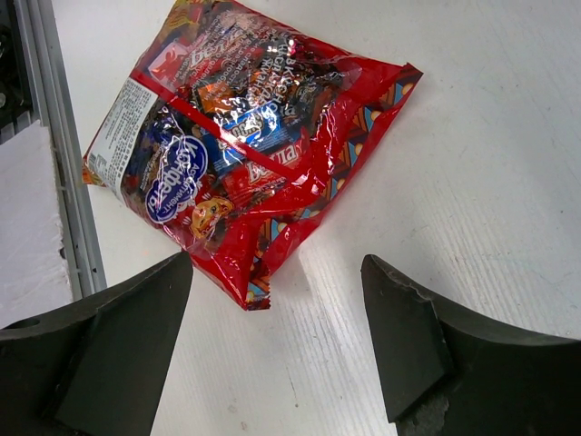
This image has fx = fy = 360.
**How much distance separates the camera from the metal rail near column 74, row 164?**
Its depth is about 0.382 m.

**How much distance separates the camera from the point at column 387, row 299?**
Its depth is about 0.115 m.

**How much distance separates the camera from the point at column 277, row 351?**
Its depth is about 0.271 m.

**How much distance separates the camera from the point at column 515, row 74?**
Its depth is about 0.235 m.

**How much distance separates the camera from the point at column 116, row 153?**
Its depth is about 0.284 m.

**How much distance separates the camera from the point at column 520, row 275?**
Its depth is about 0.220 m.

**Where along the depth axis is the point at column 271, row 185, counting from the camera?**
Depth: 0.245 m.

